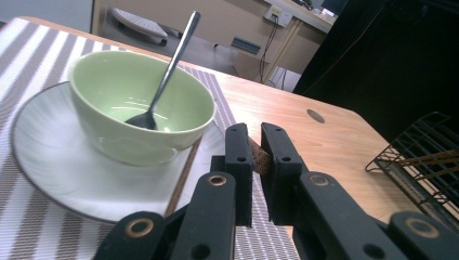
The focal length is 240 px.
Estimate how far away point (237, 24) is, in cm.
148.2
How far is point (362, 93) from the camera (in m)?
1.511
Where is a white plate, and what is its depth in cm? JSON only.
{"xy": [107, 189], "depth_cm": 18.8}
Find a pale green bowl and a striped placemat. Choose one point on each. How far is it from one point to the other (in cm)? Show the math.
Pale green bowl: pixel (115, 76), depth ~ 22.9 cm
Striped placemat: pixel (44, 233), depth ~ 15.3 cm
Offset across the image ~ 12.1 cm
Depth offset = 22.9 - 15.3 = 7.6 cm
Distance = sqrt(offset across the image**2 + depth offset**2) = sqrt(12.1**2 + 7.6**2) = 14.3 cm
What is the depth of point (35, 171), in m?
0.157
